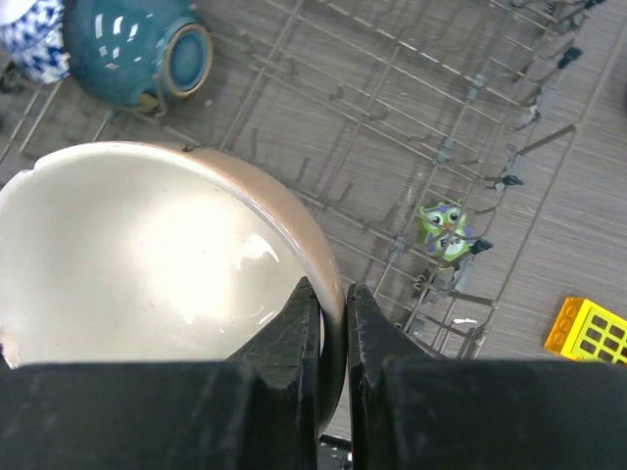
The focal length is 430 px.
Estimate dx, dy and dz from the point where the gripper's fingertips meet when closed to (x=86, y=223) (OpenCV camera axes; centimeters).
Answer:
(-8.7, -2.4, 0.5)

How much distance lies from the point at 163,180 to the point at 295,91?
33.7 centimetres

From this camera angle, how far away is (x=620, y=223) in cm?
45.7

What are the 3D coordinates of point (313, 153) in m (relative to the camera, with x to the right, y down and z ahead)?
(0.001, -0.087, 0.454)

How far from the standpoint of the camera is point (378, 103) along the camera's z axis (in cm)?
46.0

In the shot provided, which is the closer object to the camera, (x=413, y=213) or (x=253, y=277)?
(x=253, y=277)

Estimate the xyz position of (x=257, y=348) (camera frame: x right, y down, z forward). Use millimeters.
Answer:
(-11, 23, 87)

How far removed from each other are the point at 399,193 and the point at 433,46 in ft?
0.56

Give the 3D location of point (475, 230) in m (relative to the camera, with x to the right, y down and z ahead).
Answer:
(0.178, -0.005, 0.452)

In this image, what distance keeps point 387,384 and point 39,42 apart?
0.41 metres

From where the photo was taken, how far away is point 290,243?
0.11 metres

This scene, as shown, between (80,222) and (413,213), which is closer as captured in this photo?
(80,222)

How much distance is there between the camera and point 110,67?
327 millimetres

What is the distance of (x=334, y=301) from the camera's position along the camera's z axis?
11.2 cm

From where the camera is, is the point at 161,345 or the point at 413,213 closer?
the point at 161,345

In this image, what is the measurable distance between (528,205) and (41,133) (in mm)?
519

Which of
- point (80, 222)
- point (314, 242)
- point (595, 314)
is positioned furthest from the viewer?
point (595, 314)

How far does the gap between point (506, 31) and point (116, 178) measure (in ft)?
1.57

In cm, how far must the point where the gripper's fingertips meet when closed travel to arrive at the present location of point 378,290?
30.3

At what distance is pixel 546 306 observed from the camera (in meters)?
0.45

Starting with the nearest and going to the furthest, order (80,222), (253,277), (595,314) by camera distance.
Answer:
(80,222) → (253,277) → (595,314)

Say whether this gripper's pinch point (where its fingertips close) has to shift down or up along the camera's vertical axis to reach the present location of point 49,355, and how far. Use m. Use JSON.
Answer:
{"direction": "down", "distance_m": 0.023}

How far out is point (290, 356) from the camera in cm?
8.2

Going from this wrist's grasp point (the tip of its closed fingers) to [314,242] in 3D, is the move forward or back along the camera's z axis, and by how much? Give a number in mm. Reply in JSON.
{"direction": "back", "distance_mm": 32}

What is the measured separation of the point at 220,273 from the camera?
18.0 cm

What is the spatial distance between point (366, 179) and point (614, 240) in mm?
293

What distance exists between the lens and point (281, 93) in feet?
1.50
